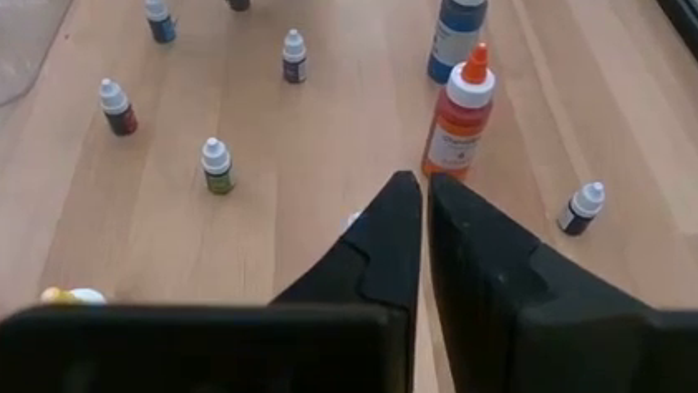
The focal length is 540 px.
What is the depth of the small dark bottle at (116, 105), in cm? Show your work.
Actual span ≈ 4.5 cm
Edge pixels: (104, 79), (129, 134)
Span in the image = √((129 − 104)² + (134 − 79)²) = 60 px
Distance = focal length × actual span ÷ span in the image = 540 × 4.5 ÷ 60 = 40.5 cm
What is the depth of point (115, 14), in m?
0.487
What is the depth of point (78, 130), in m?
0.399
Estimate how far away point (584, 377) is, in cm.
4.6
